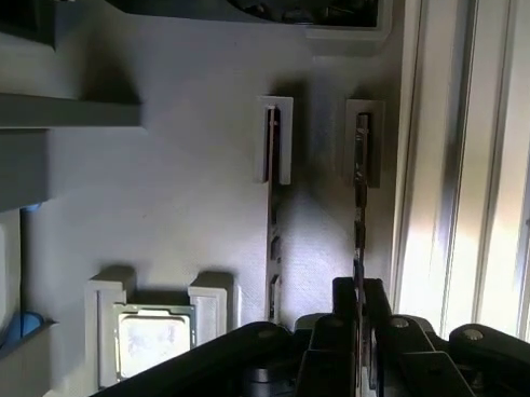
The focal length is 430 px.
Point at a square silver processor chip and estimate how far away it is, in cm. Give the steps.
Position in the image: (153, 334)
Edges: (115, 342), (193, 339)
Span in the image = sqrt((193 - 115)**2 + (342 - 339)**2) = 78 px
True span ~ 3.6 cm
Distance from the camera = focal length * true span / span in the image = 430 * 3.6 / 78 = 19.8 cm
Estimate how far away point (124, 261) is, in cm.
19.8
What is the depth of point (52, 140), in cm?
19.2
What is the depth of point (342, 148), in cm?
19.0
